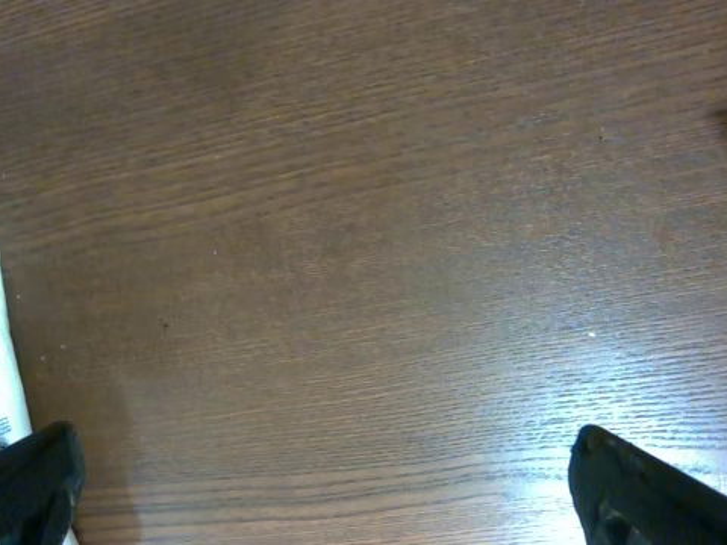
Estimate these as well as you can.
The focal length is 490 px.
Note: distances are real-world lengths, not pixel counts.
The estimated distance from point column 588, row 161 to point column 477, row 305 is 81mm.
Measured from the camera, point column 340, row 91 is 224mm away.
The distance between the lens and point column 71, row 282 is 245mm.
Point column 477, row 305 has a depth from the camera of 242mm.
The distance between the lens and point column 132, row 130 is 230mm.
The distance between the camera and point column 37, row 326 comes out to 251mm.
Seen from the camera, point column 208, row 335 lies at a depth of 249mm.
